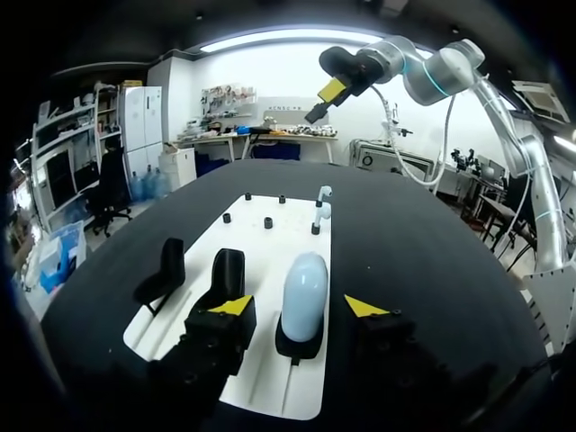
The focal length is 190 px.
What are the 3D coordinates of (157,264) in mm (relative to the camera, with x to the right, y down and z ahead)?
(-171, 45, 174)

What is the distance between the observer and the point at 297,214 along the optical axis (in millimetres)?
278

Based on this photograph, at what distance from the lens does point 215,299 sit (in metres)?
0.11

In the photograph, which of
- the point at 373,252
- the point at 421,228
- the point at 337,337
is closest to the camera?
the point at 337,337

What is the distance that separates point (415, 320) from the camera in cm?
13.5

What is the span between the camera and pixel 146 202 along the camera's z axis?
6.697ft

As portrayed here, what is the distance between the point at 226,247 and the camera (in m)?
0.20

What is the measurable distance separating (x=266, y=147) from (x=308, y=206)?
2.62 meters

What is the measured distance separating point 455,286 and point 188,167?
9.775 feet

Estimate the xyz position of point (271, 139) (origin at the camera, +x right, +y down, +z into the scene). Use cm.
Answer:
(-44.0, -127.9, 254.9)

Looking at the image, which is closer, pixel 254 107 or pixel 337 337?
pixel 337 337

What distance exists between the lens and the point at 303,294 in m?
0.09

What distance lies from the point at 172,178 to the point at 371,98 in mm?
3168

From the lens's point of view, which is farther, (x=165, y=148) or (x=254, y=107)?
(x=254, y=107)

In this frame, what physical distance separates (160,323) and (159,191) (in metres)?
2.74

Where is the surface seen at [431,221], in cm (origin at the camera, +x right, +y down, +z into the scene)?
(25.5, -0.9, 31.0)

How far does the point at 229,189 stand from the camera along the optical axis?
0.38 metres

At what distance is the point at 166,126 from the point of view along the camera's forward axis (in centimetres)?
236.0

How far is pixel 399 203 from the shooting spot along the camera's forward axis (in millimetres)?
375

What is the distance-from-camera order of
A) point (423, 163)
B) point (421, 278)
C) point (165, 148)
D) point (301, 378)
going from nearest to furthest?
point (301, 378) → point (421, 278) → point (423, 163) → point (165, 148)

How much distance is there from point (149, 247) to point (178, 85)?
3.90 metres

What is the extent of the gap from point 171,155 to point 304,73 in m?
2.35

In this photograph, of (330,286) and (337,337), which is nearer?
(337,337)
